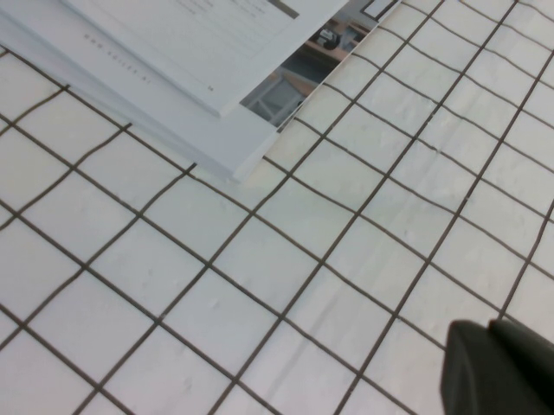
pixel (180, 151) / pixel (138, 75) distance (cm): 6.0
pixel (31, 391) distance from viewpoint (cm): 23.8
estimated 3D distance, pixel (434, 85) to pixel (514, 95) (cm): 6.2
